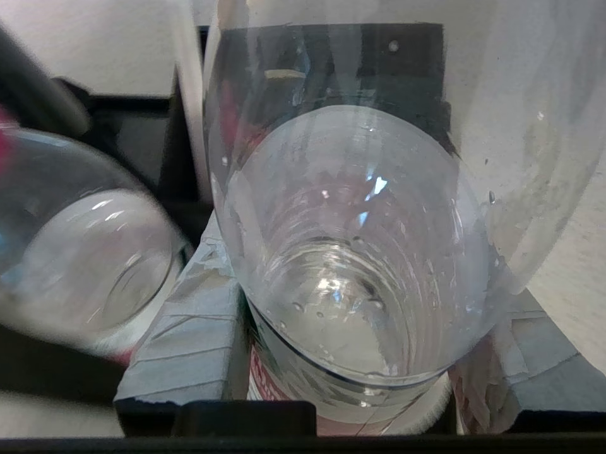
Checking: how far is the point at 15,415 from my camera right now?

235 mm.

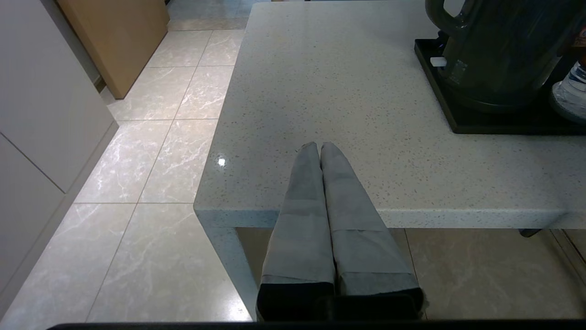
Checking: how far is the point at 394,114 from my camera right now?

439 mm.

